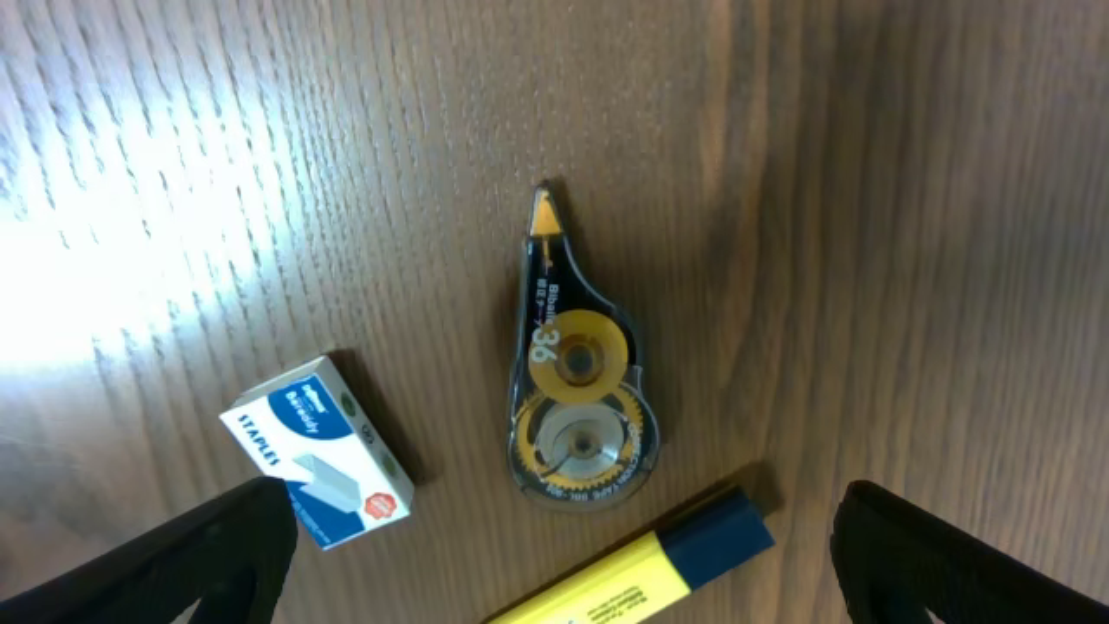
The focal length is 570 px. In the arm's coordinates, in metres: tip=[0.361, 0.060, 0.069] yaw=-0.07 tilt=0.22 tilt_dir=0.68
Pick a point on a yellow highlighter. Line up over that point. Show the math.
Yellow highlighter: at (648, 574)
Where the gripper would land: (516, 359)
Error right in the picture ≈ 0.043 m
Error up in the picture ≈ -0.077 m
Picture right, in the arm's axes = (cos(yaw), sin(yaw)) = (cos(-0.07), sin(-0.07)) = (0.998, -0.070)
Picture up, in the arm's axes = (-sin(yaw), cos(yaw)) = (0.070, 0.998)
Move = error right × picture right + error up × picture up = 0.043 × (0.998, -0.070) + (-0.077) × (0.070, 0.998) = (0.038, -0.080) m
New position = tip + move = (0.361, 0.060) + (0.038, -0.080) = (0.399, -0.020) m
Distance to move = √(0.038² + (-0.080)²) = 0.089 m
Lined up already (within 0.02 m)? 0.089 ≥ 0.02, so no
